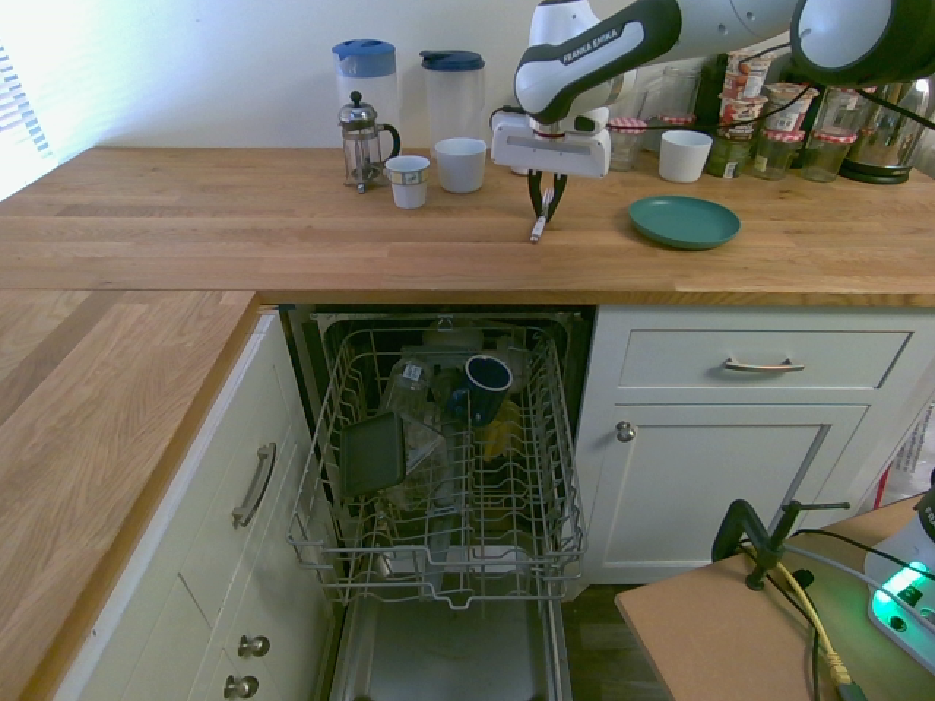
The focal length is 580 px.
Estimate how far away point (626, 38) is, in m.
0.647
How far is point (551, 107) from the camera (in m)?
0.759
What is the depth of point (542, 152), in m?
0.961
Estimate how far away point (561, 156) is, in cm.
95.3
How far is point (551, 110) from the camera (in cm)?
76.3
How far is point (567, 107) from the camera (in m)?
0.761
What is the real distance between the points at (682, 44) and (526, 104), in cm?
21.8
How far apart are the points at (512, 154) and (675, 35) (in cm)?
39.5
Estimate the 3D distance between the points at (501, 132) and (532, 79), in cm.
21.4
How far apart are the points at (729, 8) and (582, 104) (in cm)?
22.5
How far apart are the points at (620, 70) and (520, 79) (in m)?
0.149
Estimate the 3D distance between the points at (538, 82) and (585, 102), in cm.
7.5
